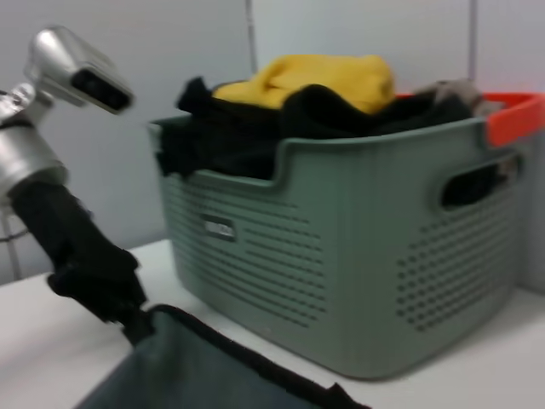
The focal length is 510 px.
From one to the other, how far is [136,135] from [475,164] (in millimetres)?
508

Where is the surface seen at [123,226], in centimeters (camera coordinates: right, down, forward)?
(-23.2, 3.0, 77.3)

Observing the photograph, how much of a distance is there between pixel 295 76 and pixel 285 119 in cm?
18.3

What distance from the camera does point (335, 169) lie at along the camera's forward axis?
356 millimetres

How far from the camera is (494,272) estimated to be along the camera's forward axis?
47.3cm

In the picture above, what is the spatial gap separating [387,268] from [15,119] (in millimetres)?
345

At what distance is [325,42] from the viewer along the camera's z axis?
700 mm

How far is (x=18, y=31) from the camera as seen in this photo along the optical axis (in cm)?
64.2

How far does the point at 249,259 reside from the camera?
46.2cm

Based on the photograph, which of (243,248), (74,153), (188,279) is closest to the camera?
(243,248)

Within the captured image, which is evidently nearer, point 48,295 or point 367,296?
point 367,296

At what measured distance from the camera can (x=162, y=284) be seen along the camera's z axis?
63.4 centimetres

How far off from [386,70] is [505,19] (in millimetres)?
133

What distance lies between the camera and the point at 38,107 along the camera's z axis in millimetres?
474

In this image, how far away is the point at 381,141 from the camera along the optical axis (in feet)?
1.11

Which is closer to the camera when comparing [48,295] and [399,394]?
[399,394]

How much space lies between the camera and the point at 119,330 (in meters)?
0.53

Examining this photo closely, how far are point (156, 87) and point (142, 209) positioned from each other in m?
0.18

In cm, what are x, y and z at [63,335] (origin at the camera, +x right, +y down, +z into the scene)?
(-21.9, 13.2, 53.1)

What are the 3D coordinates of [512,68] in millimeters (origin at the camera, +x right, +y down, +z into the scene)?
(229, -135, 510)

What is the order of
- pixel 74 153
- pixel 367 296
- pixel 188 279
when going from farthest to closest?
pixel 74 153 → pixel 188 279 → pixel 367 296

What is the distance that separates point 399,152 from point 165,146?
24.4cm

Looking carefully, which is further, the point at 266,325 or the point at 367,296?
the point at 266,325
